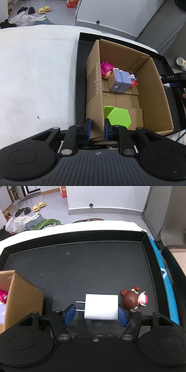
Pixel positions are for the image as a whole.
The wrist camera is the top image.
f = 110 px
- what is distance of point 96,54 to the camera
(Unit: m)
- 0.193m.
- For the log: distance between the white cloth-covered table at 27,78 and the black tray at 78,79 (m)?
- 0.134m.
- Which is the closer of the two, the black tray at 78,79 or the open cardboard box at 94,85?
- The open cardboard box.
- So how far away from us is the green hexagonal block at 119,118 in this picture (m)?
- 0.176m.
